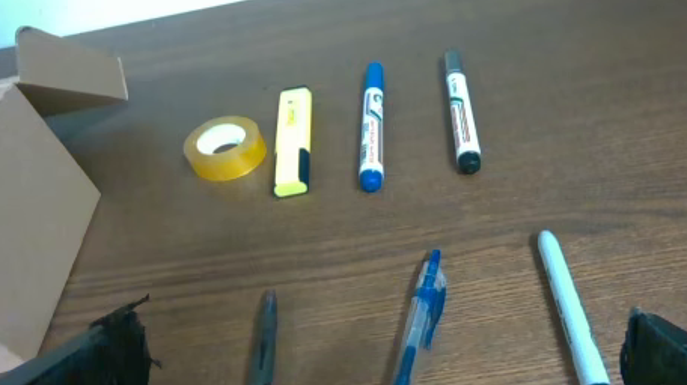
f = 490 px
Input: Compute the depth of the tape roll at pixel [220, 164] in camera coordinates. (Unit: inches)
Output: 13.6 inches
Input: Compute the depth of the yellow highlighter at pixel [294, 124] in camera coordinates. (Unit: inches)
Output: 14.5 inches
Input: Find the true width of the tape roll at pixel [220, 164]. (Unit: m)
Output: 0.053 metres
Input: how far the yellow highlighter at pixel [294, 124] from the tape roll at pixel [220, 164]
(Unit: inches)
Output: 2.4 inches
